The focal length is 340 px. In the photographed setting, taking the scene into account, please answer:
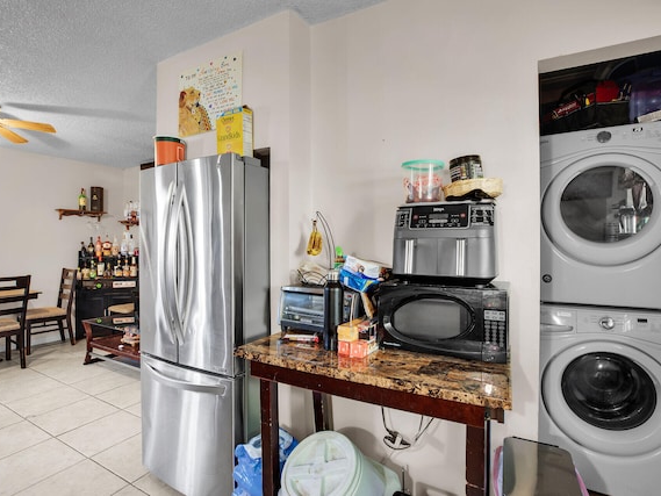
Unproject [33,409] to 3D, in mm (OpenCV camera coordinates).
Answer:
(-2515, 1366, 2904)

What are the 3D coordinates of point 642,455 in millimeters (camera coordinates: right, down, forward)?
(1509, 1002, 1606)

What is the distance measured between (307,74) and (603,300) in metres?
2.04

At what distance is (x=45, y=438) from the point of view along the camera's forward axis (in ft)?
8.09

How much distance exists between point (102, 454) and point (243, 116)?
7.78 ft

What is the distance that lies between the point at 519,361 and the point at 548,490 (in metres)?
0.48

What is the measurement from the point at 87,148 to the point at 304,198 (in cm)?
406

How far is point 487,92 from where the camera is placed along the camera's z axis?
5.27ft

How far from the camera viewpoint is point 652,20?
1345 millimetres

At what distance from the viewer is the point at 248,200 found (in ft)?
5.74

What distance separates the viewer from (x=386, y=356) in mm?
1351

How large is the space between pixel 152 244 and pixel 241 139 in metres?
0.78

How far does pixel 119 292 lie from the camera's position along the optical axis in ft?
17.0

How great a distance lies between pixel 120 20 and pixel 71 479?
2.68 meters

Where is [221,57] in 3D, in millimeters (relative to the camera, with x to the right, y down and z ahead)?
(-683, -1196, 2130)

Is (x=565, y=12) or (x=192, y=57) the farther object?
(x=192, y=57)

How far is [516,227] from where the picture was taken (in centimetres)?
155

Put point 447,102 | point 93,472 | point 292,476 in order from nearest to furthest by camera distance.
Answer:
point 292,476 → point 447,102 → point 93,472

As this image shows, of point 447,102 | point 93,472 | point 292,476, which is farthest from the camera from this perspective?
point 93,472

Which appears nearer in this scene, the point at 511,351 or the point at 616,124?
the point at 511,351

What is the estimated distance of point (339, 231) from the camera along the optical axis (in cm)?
196

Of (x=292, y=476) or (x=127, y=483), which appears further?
(x=127, y=483)

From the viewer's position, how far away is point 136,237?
18.7 feet
